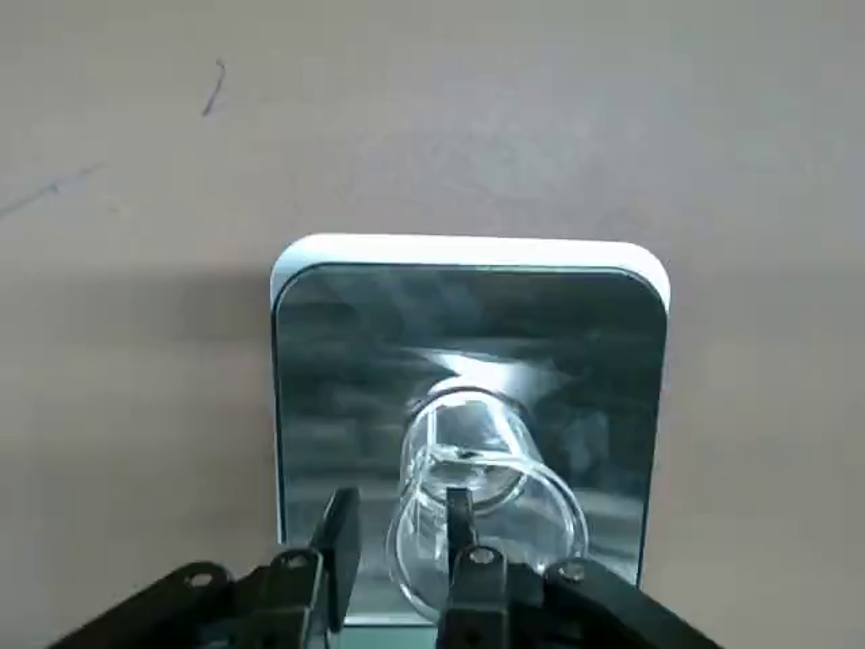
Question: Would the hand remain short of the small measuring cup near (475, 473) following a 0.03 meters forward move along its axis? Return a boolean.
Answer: false

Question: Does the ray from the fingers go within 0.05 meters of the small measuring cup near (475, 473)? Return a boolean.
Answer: true

